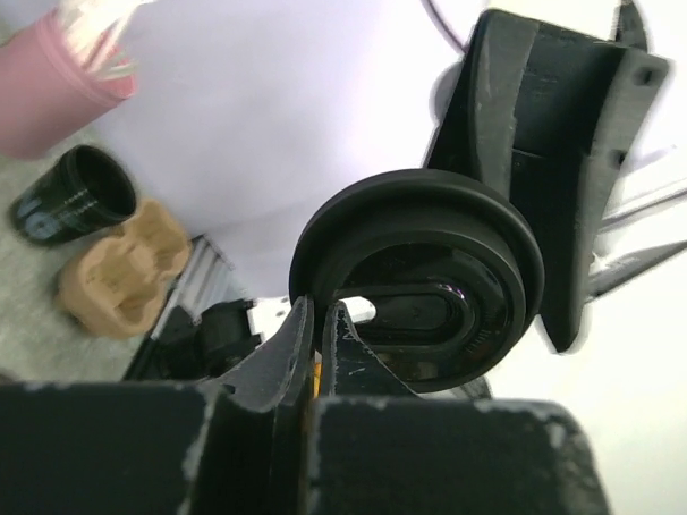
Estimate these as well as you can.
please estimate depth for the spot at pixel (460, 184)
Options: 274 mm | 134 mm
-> 134 mm
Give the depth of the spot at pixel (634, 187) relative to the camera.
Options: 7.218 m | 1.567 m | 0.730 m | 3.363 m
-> 0.730 m
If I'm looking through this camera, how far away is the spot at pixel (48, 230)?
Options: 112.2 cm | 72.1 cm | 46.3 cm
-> 46.3 cm
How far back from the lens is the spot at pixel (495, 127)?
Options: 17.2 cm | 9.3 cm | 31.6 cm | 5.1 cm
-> 17.2 cm
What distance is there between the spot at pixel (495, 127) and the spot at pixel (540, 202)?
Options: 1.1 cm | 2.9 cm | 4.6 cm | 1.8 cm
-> 4.6 cm
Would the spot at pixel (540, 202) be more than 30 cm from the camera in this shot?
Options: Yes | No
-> No
